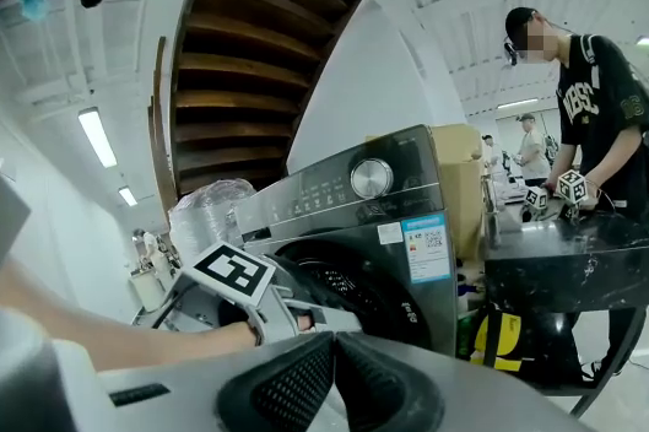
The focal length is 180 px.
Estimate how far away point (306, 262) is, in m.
0.424
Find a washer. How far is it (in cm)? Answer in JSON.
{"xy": [361, 217], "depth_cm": 32.0}
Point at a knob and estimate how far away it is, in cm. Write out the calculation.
Position in the image: (372, 176)
Edges: (371, 158), (371, 198)
Span in pixels = 198 - 158 = 40 px
Physical span ≈ 6.2 cm
Distance from the camera = focal length · physical span / span in pixels = 180 · 6.2 / 40 = 27.9 cm
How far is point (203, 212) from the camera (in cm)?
86.0
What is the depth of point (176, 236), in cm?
95.7
